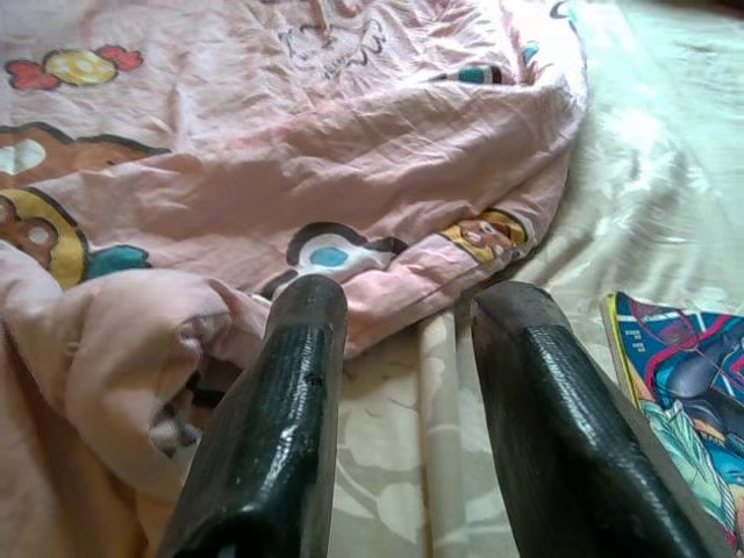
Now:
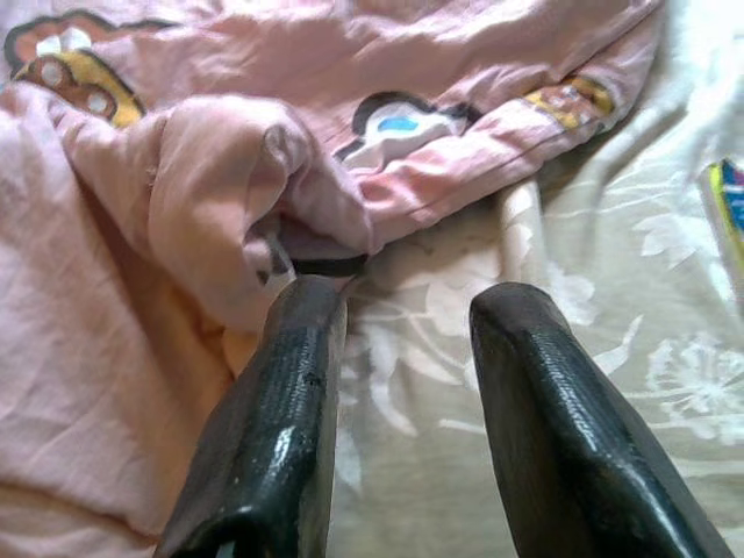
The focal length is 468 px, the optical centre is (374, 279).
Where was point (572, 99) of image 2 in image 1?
[488, 233]
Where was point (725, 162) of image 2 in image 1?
[619, 293]
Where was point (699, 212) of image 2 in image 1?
[601, 339]
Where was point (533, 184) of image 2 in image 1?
[449, 314]
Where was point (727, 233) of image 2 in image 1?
[621, 360]
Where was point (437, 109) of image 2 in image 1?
[366, 241]
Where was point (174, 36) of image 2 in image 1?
[122, 173]
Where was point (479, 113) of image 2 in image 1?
[404, 245]
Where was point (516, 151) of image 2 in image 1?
[435, 285]
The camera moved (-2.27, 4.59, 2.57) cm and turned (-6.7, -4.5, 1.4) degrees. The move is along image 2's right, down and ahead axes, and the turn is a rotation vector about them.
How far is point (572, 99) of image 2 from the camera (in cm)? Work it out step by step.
In image 1: (488, 233)
Lens distortion: small
Without the rotation = (488, 233) rotated by (6.7, 4.5, -1.4) degrees = (529, 172)
Shift in y = 172 - 99 = 73 px
Pixels from centre = 172 - 279 = -107 px
Depth = (focal length · move down - pixels from centre · move ahead) / shift = (468 · 4.59 - (-107) · 2.57) / 73 = (2148.12 - (-274.99)) / 73 = 2423.11 / 73 = 33.2 cm
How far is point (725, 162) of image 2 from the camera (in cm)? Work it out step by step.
In image 1: (619, 293)
Lens distortion: small
Without the rotation = (619, 293) rotated by (6.7, 4.5, -1.4) degrees = (669, 231)
Shift in y = 231 - 162 = 69 px
Pixels from centre = 231 - 279 = -48 px
Depth = (focal length · move down - pixels from centre · move ahead) / shift = (468 · 4.59 - (-48) · 2.57) / 69 = (2148.12 - (-123.36)) / 69 = 2271.48 / 69 = 32.9 cm
